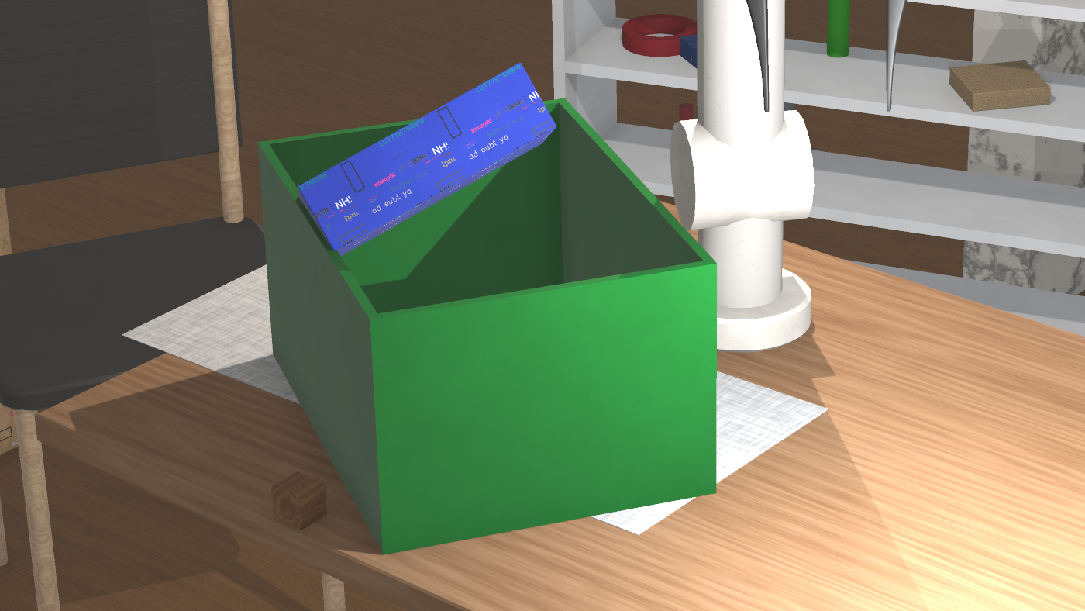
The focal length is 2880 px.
nearer the camera, the surface at (818, 276) or the box at (427, 160) = The box at (427, 160)
distance the surface at (414, 160) to the box at (427, 160) = 0.01m
the surface at (793, 334) depth from viewpoint = 2.75m
lens-to-surface at (929, 120) distance = 3.76m
the surface at (67, 241) distance to camera = 5.06m
depth of the surface at (414, 160) = 2.45m
the surface at (405, 153) distance from lens = 2.45m
distance the surface at (371, 460) to the surface at (405, 153) = 0.26m
